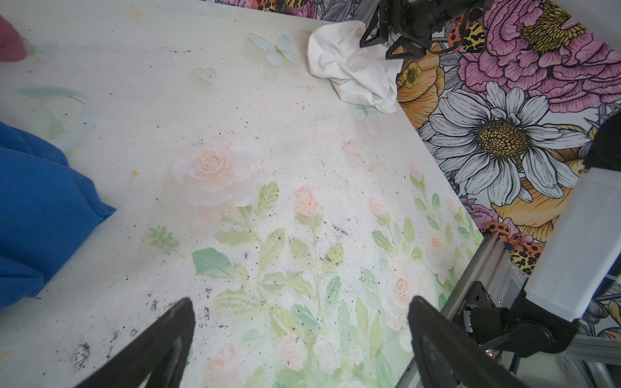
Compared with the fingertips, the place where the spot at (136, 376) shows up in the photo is lower.
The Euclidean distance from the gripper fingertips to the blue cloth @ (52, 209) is 25 cm.
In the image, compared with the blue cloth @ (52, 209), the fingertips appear lower.
